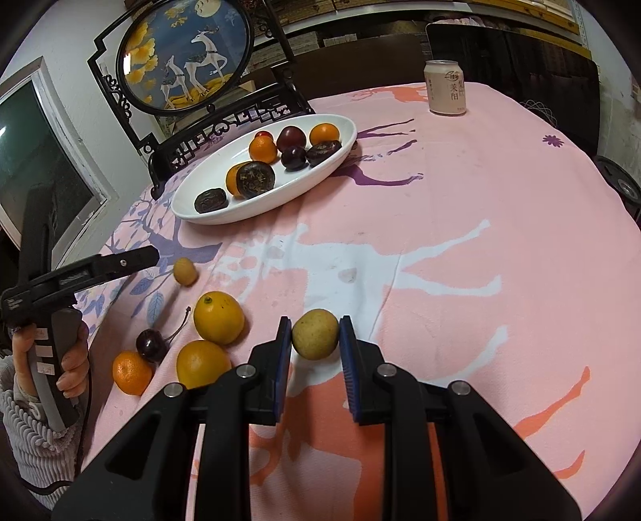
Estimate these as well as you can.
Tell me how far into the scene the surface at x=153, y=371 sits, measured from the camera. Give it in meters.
0.158 meters
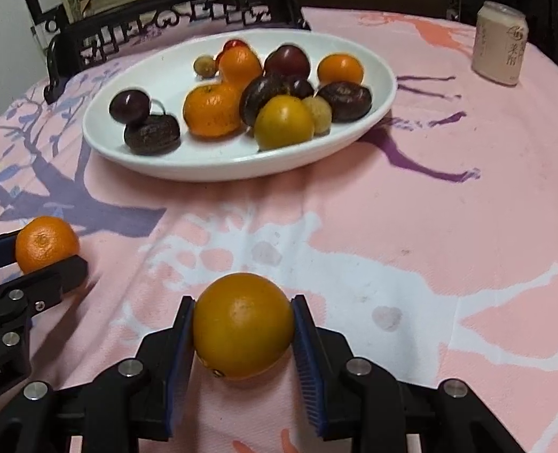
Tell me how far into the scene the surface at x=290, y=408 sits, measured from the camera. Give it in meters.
0.116 meters
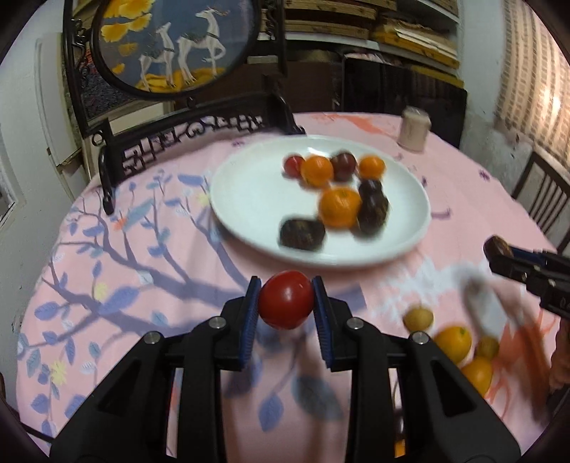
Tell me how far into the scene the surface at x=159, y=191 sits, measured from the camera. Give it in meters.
0.282 meters
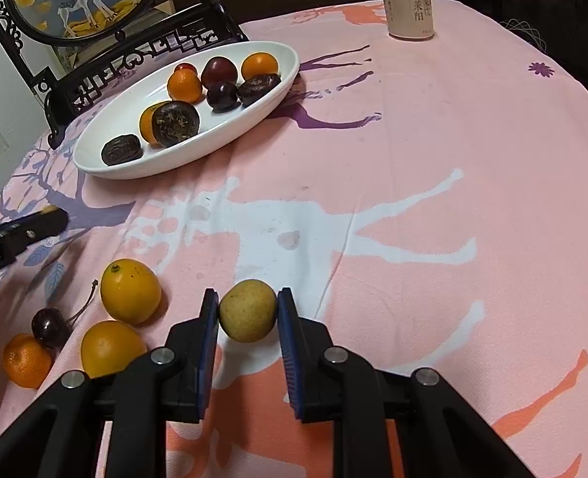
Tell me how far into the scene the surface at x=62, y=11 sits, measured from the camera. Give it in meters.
0.279 meters
